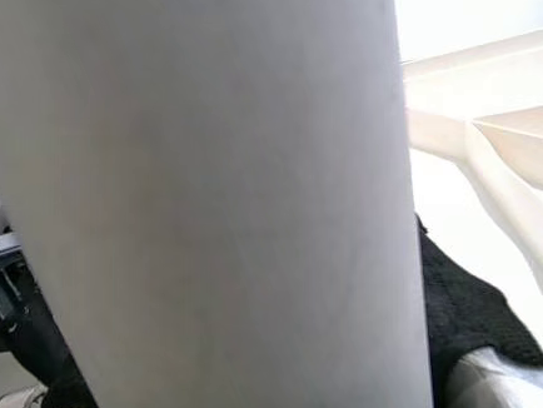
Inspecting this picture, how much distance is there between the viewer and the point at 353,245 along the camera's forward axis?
0.056 metres

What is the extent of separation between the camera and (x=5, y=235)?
0.233 m

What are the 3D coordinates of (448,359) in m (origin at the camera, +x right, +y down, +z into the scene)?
(0.022, 0.020, 0.065)

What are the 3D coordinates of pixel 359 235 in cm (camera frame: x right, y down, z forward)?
(0.9, 0.3, 5.6)

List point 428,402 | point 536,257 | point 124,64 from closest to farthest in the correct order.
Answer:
point 124,64, point 428,402, point 536,257

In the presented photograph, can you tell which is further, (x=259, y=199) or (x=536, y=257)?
(x=536, y=257)

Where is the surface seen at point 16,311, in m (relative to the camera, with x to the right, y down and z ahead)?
(-0.122, 0.051, 0.230)

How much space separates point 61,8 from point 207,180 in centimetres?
1.9

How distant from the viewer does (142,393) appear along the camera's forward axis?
58 mm

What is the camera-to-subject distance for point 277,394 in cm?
5.8

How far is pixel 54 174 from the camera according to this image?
0.158ft

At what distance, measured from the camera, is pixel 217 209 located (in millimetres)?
49

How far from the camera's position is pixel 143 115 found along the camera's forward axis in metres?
0.044

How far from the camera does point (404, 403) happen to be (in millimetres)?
63

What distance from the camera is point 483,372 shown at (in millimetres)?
64

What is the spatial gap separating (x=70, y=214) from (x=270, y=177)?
21 mm

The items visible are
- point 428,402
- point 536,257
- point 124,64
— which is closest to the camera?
point 124,64

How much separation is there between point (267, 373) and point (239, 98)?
3.1cm

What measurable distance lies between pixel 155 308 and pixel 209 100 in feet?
0.075

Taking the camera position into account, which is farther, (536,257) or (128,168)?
(536,257)

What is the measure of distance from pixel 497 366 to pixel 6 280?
226mm

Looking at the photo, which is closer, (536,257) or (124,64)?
(124,64)
